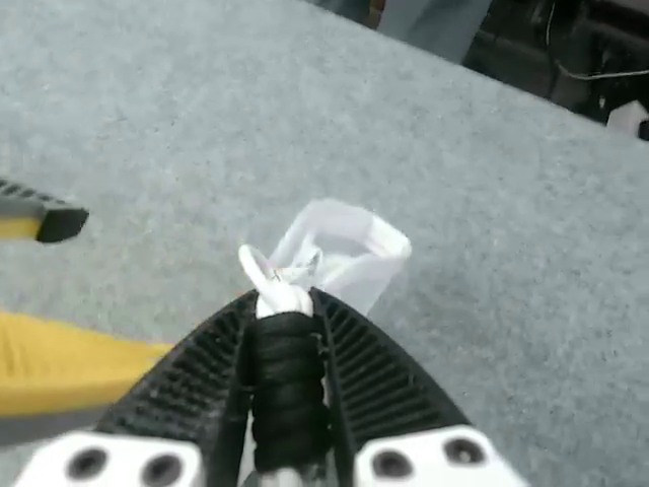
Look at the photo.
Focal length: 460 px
- Report the depth value at pixel 441,279. In centimetres, please.
= 36.1
- What's the depth of pixel 349,18 in this frame? In centimetres, please.
= 92.4
- Note to self: check how much farther pixel 354,144 is from the camera than pixel 591,341. In centimetres, please.
= 6.6
- The zip @ 266,272 or pixel 358,82, farther from camera?
= pixel 358,82
- From the zip @ 266,272, how far is pixel 420,344? In centimetres, please.
= 22.5
- how far is pixel 441,279 from pixel 591,341 in real life
In centimetres, please.
= 11.8
- Compute the depth of pixel 420,344 in camera coordinates. In centimetres, please.
= 33.9
